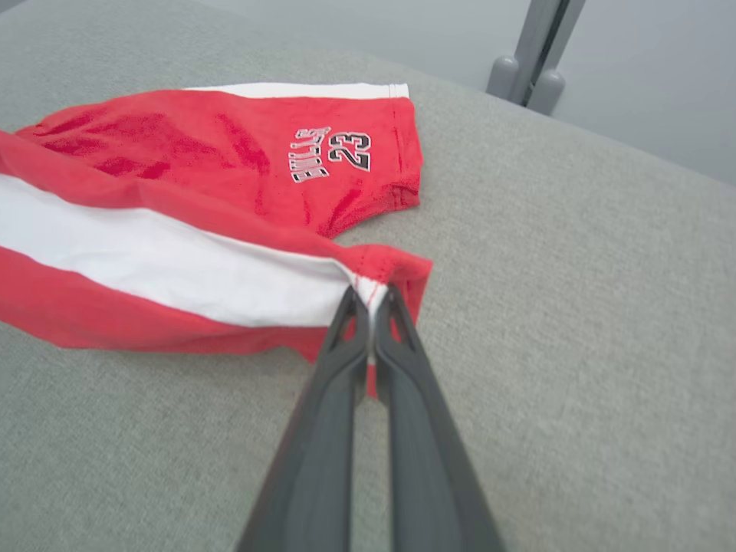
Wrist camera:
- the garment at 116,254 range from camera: 136 millimetres.
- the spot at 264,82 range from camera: 343 millimetres.
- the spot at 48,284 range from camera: 135 millimetres.
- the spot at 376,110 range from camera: 310 millimetres.
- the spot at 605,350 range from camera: 215 millimetres.
